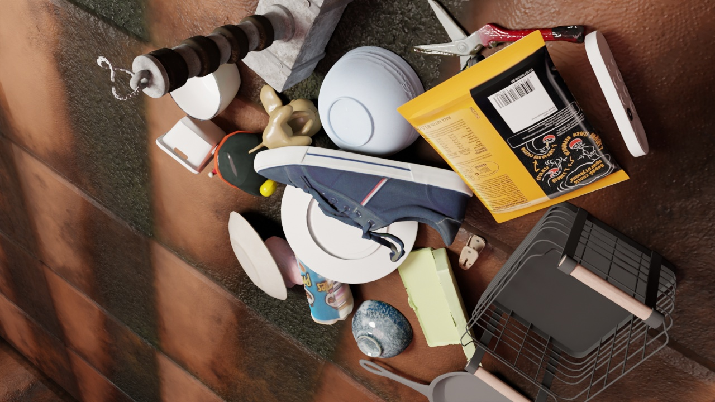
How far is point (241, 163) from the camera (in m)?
0.77
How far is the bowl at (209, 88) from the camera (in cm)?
78.5
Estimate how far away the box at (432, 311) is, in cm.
78.7
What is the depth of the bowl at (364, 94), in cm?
66.3
